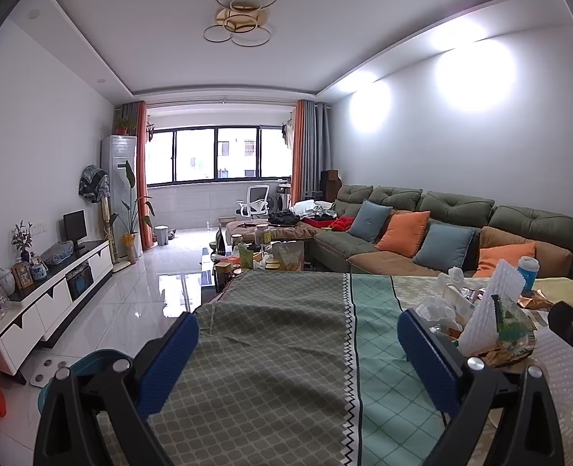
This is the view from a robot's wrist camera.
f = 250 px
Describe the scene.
A bright living room is seen over a bed or table-like surface covered with quilted fabric, with plastic packaging piled on the right. A long cushioned sofa runs along the right wall, and a low cabinet stands along the left wall. Shiny floor tiles lead back to wide windows framed by curtains.
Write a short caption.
A gripper's view of a cluttered living room with a long sofa and a wide window.
Is the spot at 152,419 less than 0.3 metres away from where the picture was taken? True or false?
True.
Distance from the spot at 171,175 to the spot at 271,145?
Around 2.16 metres.
From where this photo was taken, how far away is the spot at 494,259?
Around 1.03 metres.
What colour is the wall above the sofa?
White or pale grey
